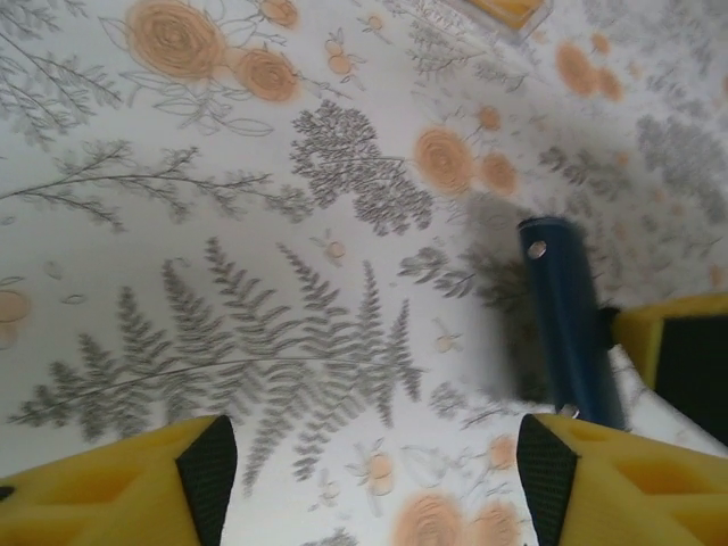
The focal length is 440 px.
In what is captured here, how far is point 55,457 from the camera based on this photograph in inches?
5.67

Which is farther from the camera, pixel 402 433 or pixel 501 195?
pixel 501 195

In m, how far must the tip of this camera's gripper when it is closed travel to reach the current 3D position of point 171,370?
0.10

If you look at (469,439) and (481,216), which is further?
(481,216)

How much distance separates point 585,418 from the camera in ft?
0.64

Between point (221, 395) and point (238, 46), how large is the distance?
0.16 meters

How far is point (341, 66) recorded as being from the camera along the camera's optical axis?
234 mm

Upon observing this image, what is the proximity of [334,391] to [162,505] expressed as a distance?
13.0 cm

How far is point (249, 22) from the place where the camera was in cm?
21.4

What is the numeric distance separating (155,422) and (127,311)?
4.2 cm

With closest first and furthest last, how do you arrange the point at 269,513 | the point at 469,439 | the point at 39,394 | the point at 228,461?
the point at 228,461 → the point at 39,394 → the point at 269,513 → the point at 469,439

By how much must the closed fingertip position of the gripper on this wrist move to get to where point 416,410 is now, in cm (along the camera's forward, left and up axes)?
(11.8, -2.2, -3.1)

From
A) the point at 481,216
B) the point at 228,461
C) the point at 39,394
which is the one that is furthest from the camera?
the point at 481,216

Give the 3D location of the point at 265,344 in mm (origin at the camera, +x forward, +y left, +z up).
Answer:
(184, 43, -29)

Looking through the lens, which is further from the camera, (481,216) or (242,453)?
(481,216)

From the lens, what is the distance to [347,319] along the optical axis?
0.20 m

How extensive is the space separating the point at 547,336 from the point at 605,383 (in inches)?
1.34

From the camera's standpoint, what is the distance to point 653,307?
0.675 ft

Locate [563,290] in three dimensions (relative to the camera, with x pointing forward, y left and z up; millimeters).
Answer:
(203, -90, -8)

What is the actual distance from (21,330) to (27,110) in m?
0.08

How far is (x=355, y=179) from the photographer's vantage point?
0.22 m

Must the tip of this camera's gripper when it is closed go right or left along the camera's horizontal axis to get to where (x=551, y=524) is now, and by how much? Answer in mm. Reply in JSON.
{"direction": "right", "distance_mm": 32}

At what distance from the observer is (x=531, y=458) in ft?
0.29

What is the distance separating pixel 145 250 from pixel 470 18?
10.04 inches

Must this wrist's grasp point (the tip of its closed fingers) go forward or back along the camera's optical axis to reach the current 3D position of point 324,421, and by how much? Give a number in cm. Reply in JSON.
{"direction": "forward", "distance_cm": 9.6}

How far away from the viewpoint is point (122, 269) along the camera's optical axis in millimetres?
165

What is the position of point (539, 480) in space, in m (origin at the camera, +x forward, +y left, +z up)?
(0.086, -0.034, -0.040)
